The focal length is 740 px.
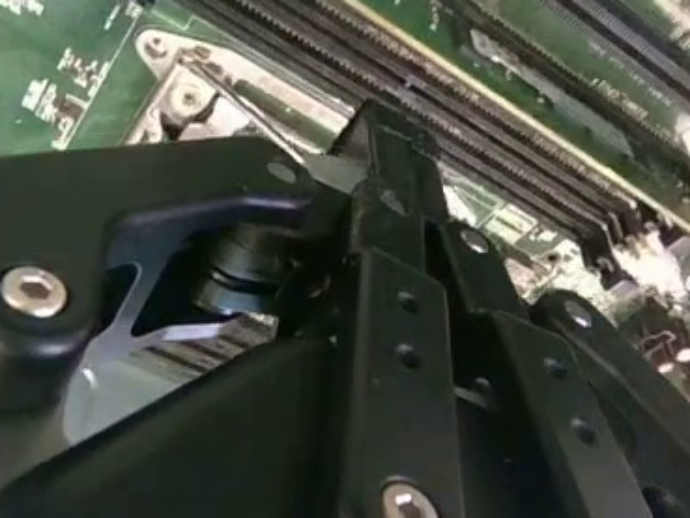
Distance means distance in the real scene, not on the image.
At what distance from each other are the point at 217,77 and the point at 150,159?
0.274 feet

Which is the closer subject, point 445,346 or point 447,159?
point 445,346

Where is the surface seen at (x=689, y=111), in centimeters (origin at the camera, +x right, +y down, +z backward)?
(8.2, -3.5, -17.5)

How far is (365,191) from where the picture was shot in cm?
12.2

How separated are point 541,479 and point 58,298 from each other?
54mm

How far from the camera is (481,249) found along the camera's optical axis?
129 mm

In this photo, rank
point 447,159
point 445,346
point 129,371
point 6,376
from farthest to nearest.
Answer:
point 129,371 > point 447,159 > point 445,346 > point 6,376

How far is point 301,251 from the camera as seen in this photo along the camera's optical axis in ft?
0.379

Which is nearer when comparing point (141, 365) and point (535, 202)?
point (535, 202)

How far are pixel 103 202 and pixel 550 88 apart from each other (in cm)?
12.4

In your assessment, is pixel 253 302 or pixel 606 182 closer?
pixel 253 302

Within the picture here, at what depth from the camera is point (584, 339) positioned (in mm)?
115

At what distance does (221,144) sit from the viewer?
4.40 inches

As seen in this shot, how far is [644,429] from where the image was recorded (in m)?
0.106

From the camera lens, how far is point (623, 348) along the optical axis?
12.0 centimetres

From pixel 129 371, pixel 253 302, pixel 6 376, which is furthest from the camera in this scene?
pixel 129 371

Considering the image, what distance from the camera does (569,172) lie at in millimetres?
194

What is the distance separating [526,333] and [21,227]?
6.5cm

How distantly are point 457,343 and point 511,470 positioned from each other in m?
0.027

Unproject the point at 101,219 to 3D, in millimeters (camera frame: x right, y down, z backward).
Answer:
(-28, -5, -86)

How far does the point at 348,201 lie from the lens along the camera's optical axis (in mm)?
126

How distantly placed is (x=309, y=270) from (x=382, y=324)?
0.101 feet

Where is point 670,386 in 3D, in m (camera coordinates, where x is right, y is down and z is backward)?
(0.050, 0.019, -0.115)
